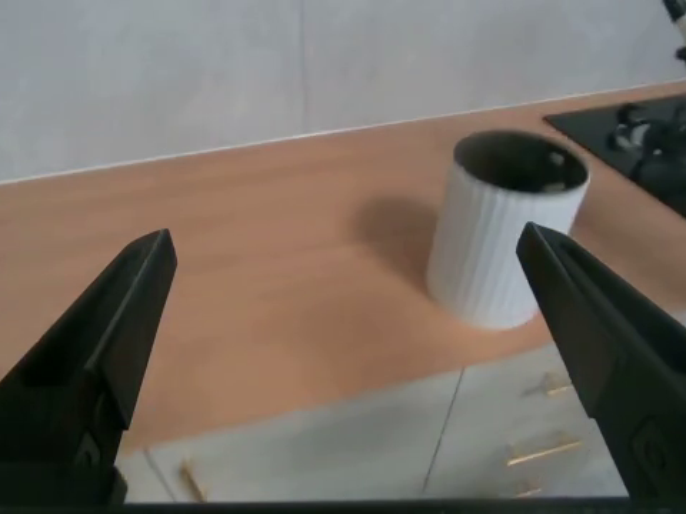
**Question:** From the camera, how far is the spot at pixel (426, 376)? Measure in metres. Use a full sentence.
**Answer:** From where the picture was taken, the spot at pixel (426, 376) is about 0.544 meters away.

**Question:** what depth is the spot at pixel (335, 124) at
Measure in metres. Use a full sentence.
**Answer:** Looking through the camera, the spot at pixel (335, 124) is about 0.986 meters away.

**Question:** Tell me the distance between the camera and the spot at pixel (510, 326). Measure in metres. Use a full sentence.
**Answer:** The distance from the camera to the spot at pixel (510, 326) is 0.596 meters.

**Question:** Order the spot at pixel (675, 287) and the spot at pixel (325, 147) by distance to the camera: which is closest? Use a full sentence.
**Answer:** Weighing the spot at pixel (675, 287) against the spot at pixel (325, 147) for camera distance, the nearer is the spot at pixel (675, 287).

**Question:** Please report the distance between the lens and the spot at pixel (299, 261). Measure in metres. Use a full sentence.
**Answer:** In this image, the depth of the spot at pixel (299, 261) is roughly 0.679 meters.

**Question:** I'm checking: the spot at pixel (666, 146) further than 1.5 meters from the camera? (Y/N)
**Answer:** N.

